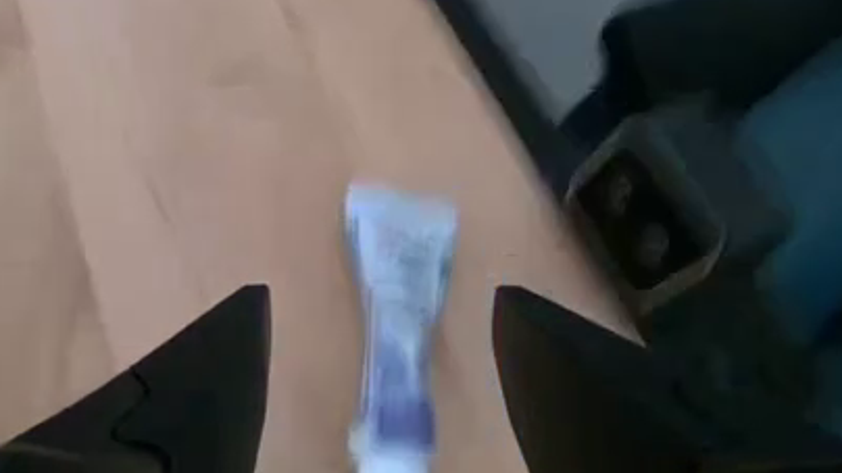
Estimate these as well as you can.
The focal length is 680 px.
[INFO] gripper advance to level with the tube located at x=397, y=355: 58 mm
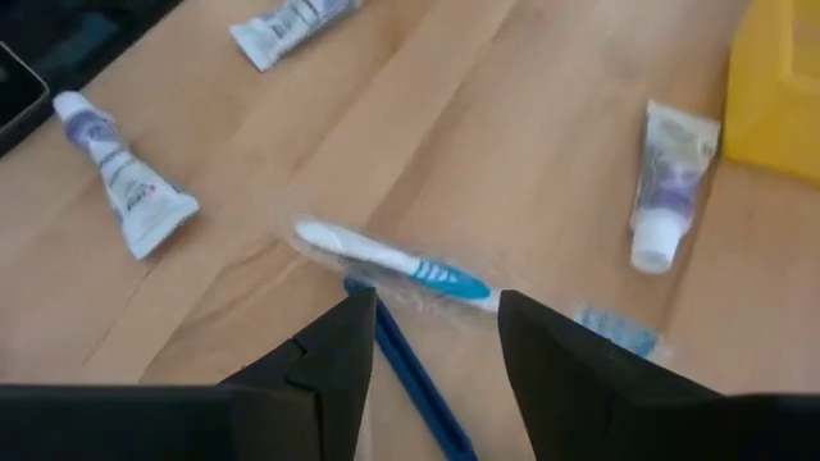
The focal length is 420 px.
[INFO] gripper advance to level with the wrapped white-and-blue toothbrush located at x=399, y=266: 67 mm
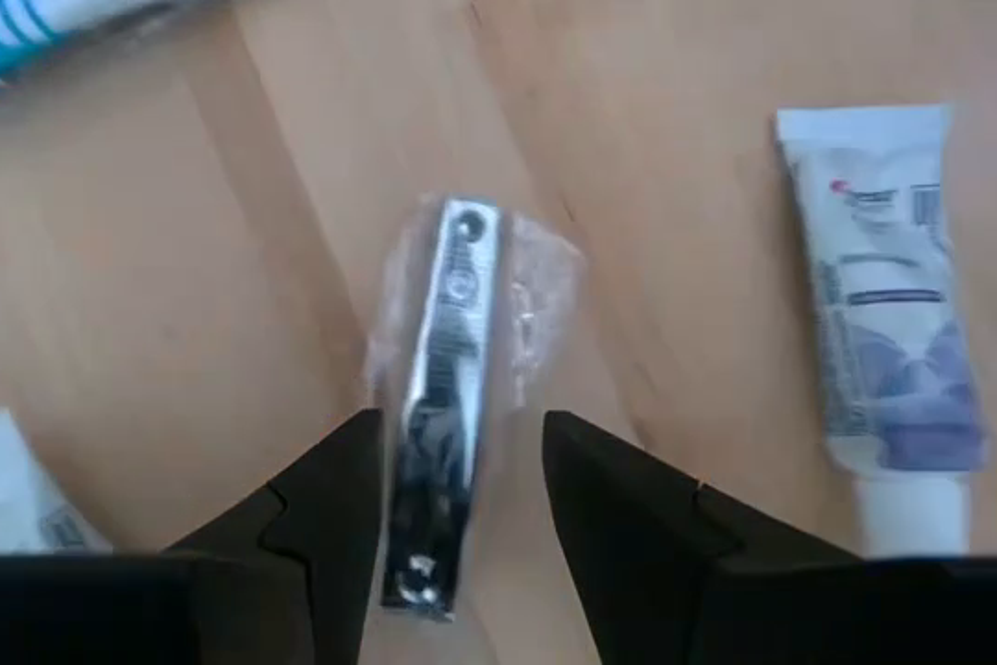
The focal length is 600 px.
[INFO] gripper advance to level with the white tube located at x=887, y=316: 20 mm
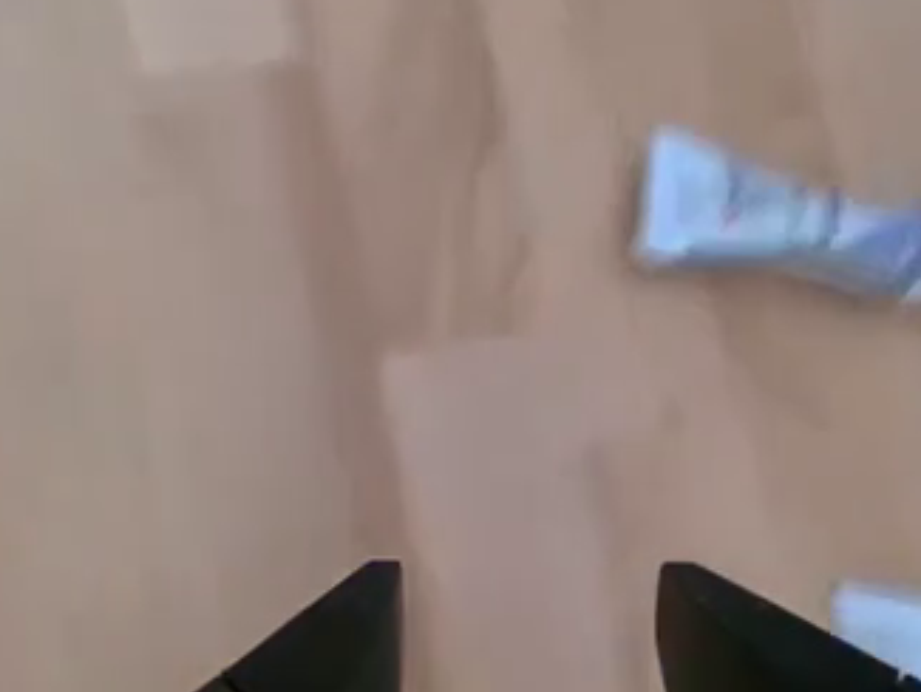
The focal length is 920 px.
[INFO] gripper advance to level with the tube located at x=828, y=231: 140 mm
